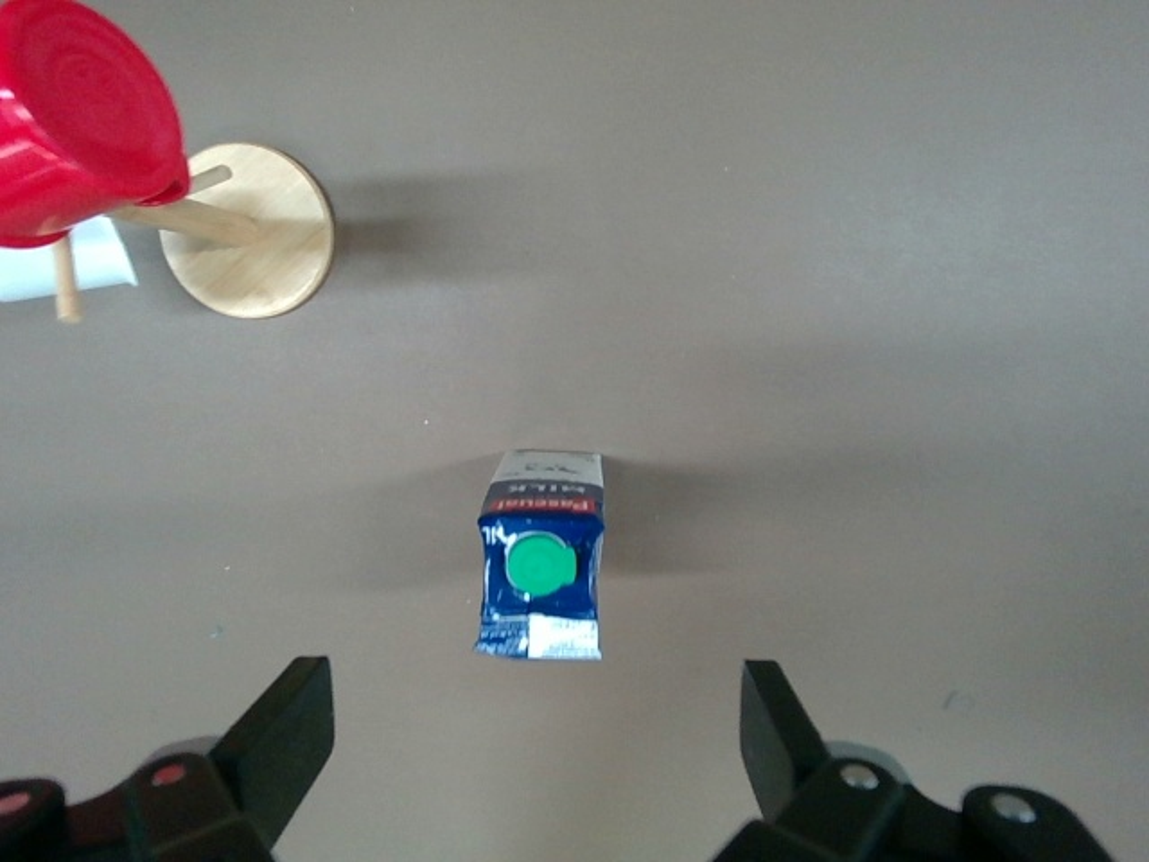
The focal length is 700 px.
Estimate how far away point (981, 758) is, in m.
0.609
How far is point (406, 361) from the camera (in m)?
0.539
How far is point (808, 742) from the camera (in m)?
0.117
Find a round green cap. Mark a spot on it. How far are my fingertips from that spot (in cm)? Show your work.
Where the fingertips would meet: at (536, 701), depth: about 16.4 cm
Round green cap: at (541, 561), depth: about 36.2 cm
Forward = object depth - fingertip depth = 36.2 - 16.4 = 19.8 cm
Right of the fingertips: about -1.0 cm
Down from the fingertips: about 0.1 cm
Total distance = sqrt(forward^2 + right^2 + down^2) = sqrt(19.8^2 + (-1.0)^2 + 0.1^2) = 19.8 cm
